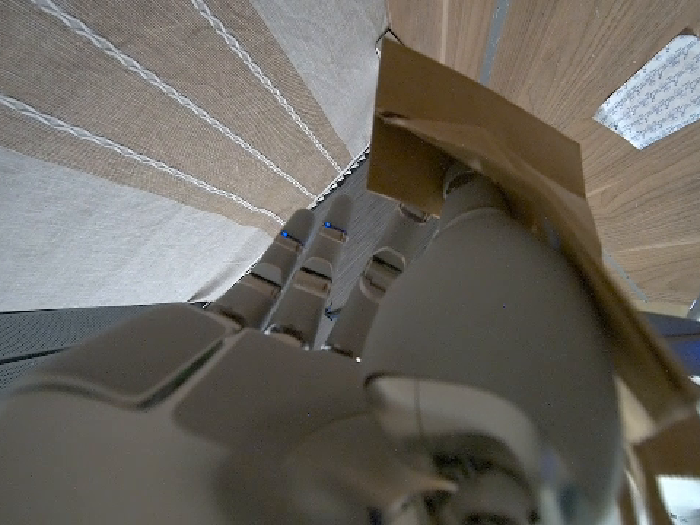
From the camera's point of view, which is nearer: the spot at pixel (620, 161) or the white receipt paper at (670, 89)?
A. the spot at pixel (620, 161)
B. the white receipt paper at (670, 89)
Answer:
B
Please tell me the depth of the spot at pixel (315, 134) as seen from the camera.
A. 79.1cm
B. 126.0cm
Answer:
A
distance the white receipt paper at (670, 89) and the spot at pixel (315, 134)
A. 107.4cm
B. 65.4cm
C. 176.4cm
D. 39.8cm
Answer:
B
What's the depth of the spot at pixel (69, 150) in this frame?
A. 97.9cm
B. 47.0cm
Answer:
B
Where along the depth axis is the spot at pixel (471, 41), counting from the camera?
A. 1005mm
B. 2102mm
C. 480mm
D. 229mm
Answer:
C
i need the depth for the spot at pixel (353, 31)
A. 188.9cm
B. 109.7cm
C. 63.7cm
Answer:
C
